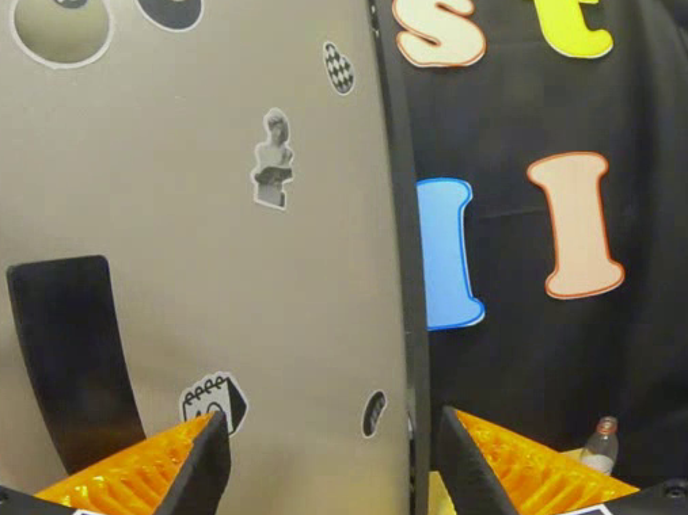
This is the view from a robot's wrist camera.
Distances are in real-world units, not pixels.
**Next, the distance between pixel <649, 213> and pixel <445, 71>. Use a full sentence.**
The vector from pixel <649, 213> to pixel <445, 71> has a length of 496 mm.

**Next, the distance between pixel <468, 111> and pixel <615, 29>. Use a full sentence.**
The vector from pixel <468, 111> to pixel <615, 29> has a length of 419 mm.

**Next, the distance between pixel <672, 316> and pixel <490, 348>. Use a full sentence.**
The vector from pixel <672, 316> to pixel <490, 348> has a length of 380 mm.

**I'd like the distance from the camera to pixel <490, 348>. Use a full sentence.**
Pixel <490, 348> lies at roughly 777 mm from the camera.

